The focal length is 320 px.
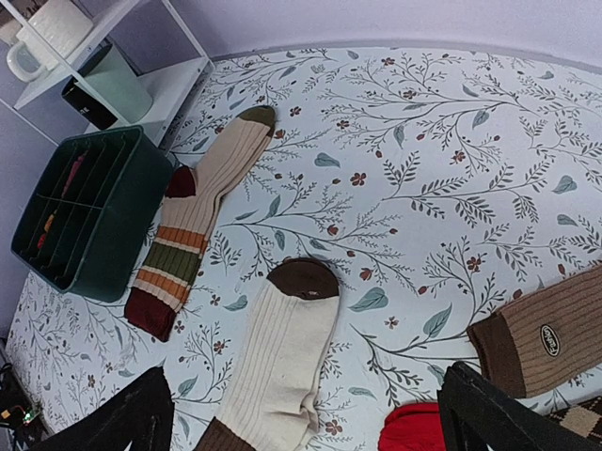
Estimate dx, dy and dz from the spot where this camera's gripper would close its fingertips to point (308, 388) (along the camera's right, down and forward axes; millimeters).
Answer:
(4, 87, 154)

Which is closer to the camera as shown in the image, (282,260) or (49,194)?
(282,260)

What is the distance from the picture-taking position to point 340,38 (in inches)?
17.58

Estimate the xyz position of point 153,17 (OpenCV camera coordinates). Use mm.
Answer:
(-293, -406, 495)

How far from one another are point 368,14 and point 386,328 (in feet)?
1.371

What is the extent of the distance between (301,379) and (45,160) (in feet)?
2.317

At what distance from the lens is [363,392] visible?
23.6 cm

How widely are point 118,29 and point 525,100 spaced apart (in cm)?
76.5

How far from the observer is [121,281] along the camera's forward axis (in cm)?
36.3

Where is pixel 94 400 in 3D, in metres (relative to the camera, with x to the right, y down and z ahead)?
(-0.274, 0.234, 0.316)

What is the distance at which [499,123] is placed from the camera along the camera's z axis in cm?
29.6

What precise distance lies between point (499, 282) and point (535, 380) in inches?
3.51

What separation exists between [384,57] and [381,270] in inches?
11.82

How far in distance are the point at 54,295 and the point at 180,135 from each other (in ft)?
1.173

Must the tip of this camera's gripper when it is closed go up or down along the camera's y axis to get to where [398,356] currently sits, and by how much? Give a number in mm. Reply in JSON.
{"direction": "down", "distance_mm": 57}

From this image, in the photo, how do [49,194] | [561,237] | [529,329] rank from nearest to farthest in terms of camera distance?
[529,329], [561,237], [49,194]

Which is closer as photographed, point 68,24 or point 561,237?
point 561,237

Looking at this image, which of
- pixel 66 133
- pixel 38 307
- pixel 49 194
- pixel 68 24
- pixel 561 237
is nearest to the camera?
pixel 561 237

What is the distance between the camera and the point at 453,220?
0.893 ft

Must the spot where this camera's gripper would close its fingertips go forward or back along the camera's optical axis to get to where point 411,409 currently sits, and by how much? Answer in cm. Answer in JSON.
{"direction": "forward", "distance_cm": 12.0}

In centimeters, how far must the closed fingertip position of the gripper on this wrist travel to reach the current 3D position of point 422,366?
17.7

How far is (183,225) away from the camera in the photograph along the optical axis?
36.8 centimetres

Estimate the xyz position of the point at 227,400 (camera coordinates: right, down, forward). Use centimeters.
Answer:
(-7.1, 16.7, 26.5)

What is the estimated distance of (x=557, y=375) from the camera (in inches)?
6.98

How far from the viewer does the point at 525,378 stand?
0.187 metres

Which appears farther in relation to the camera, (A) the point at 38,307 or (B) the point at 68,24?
(A) the point at 38,307

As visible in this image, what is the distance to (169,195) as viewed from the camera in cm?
39.0
